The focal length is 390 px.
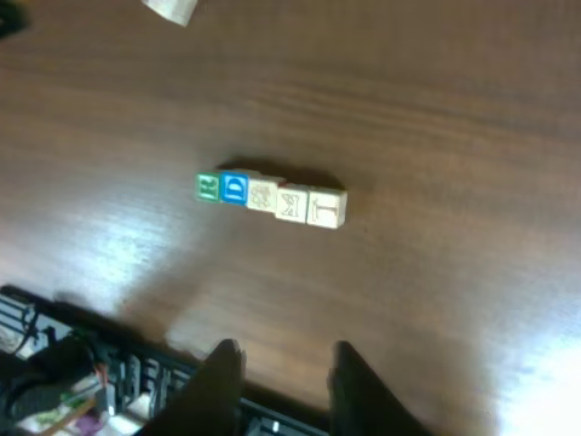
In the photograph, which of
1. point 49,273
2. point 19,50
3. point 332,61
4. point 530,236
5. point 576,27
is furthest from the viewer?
point 49,273

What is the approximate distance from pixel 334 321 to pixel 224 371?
34.4 centimetres

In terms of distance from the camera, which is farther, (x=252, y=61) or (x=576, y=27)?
(x=252, y=61)

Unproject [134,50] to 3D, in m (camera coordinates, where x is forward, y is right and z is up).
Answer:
(0.425, -0.171, 0.184)

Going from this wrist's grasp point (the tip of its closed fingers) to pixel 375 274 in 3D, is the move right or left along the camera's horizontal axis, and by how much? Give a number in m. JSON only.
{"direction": "right", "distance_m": 0.084}

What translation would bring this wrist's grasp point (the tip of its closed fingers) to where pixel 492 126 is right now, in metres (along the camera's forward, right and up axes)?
(0.224, 0.165, 0.109)

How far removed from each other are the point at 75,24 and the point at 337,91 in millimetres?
324

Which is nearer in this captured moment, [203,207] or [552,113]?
[552,113]

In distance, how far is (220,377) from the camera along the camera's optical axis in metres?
0.073

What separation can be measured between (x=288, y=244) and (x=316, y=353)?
123mm

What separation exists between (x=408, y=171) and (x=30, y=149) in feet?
1.588

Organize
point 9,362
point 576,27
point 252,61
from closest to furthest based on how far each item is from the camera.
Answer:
point 576,27, point 252,61, point 9,362

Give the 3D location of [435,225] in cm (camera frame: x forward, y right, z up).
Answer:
(35.1, 12.9, -0.7)

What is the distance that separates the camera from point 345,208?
0.377 meters

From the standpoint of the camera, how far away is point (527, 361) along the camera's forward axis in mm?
347

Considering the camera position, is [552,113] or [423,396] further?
[423,396]

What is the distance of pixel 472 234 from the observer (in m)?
0.341

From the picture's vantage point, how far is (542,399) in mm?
350

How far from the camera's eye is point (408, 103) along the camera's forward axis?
1.109 feet

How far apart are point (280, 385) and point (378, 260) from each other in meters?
0.193

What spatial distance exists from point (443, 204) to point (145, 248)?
0.342 m

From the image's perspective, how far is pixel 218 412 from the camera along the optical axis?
0.070 m

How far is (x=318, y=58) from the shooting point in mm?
357

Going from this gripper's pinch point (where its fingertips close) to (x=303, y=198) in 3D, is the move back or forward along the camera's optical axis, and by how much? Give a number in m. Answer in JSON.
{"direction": "forward", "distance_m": 0.261}

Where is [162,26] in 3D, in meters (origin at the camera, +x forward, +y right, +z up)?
(0.407, -0.134, 0.201)

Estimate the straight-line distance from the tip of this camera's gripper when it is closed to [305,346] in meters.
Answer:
0.348

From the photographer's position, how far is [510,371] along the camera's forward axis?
1.164ft
